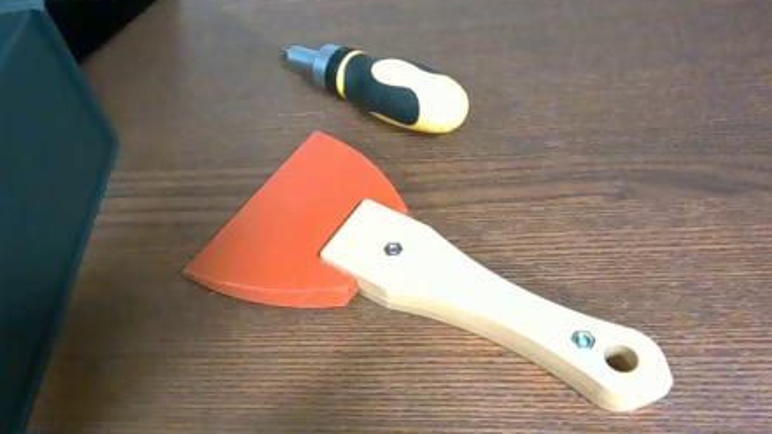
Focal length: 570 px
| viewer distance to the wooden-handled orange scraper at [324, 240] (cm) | 23.7 |
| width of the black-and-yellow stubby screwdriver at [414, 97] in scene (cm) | 2.4 |
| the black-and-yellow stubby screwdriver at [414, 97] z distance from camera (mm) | 260 |
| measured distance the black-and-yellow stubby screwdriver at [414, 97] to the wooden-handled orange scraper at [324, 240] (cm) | 8.1 |
